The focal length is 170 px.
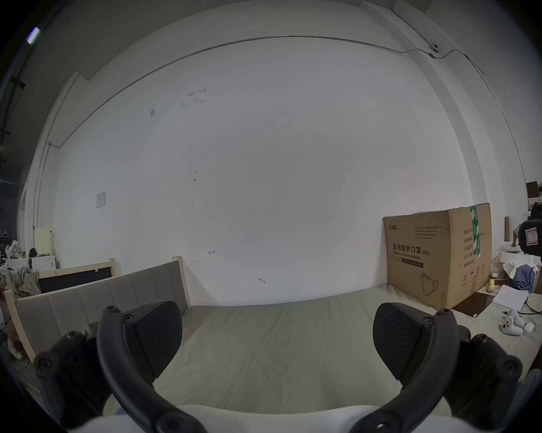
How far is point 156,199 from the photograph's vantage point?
3.989ft

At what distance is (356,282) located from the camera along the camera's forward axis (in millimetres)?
1072

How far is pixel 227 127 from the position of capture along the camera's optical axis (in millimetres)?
1217

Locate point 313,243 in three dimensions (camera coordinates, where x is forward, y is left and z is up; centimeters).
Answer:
(111.5, -28.0, -17.9)

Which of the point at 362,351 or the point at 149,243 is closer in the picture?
the point at 362,351

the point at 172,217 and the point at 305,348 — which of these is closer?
the point at 305,348

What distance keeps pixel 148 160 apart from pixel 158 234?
0.675m

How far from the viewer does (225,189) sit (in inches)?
46.49

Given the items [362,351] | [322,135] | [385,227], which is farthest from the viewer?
[322,135]

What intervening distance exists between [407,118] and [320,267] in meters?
1.596

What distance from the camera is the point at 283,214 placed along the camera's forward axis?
114.2 centimetres

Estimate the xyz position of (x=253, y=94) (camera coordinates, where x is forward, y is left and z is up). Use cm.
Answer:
(122.8, 15.3, 104.1)

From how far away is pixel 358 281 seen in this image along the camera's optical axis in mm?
1071

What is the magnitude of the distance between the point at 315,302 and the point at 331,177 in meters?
0.851

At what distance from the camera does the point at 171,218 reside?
1.194 metres

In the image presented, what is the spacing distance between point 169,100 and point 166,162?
29.57 inches

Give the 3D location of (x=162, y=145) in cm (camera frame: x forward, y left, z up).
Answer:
(125.2, 96.1, 62.6)

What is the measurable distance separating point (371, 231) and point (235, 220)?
96.5 cm

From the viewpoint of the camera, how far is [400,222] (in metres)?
0.879

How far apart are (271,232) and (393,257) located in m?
0.879

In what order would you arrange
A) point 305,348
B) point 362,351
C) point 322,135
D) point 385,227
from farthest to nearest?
1. point 322,135
2. point 385,227
3. point 305,348
4. point 362,351

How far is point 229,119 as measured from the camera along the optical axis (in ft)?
4.009
